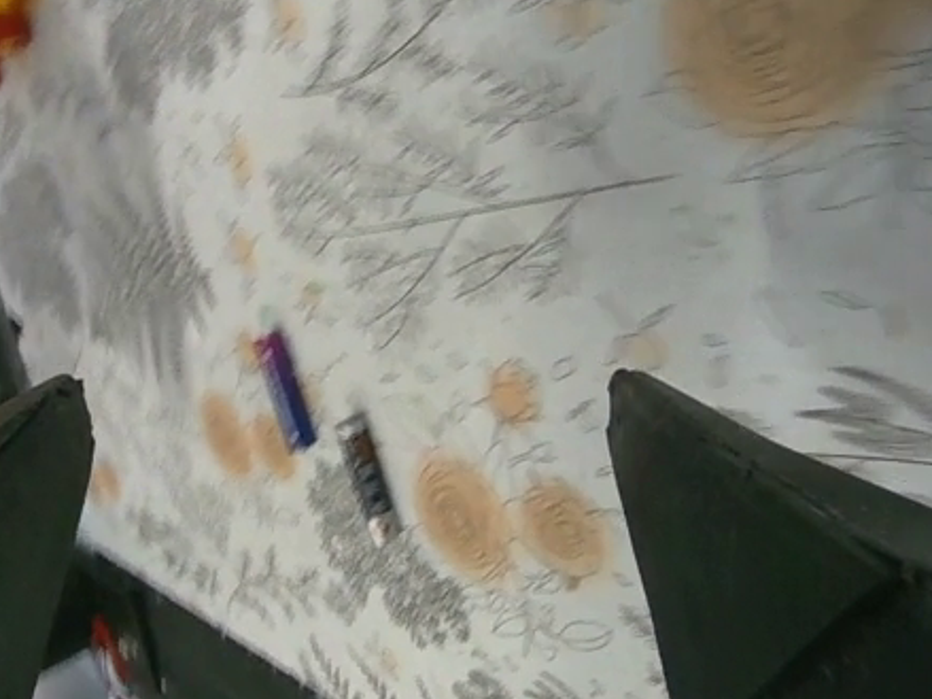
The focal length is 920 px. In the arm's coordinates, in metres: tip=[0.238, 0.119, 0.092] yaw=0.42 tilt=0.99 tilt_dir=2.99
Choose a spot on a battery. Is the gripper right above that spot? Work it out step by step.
Battery: pixel (355, 430)
Where the gripper would land: (666, 257)
Gap right in the image ≈ -0.109 m
Gap up in the image ≈ -0.098 m
Image right, in the arm's axes = (cos(yaw), sin(yaw)) = (cos(0.42), sin(0.42)) = (0.913, 0.408)
Image up, in the arm's axes = (-sin(yaw), cos(yaw)) = (-0.408, 0.913)
Move = gap right × image right + gap up × image up = -0.109 × (0.913, 0.408) + (-0.098) × (-0.408, 0.913) = (-0.060, -0.134) m
New position = tip + move = (0.238, 0.119) + (-0.060, -0.134) = (0.178, -0.015) m
Distance to move = √((-0.060)² + (-0.134)²) = 0.147 m
Lined up (within 0.02 m)? 0.147 ≥ 0.02, so no
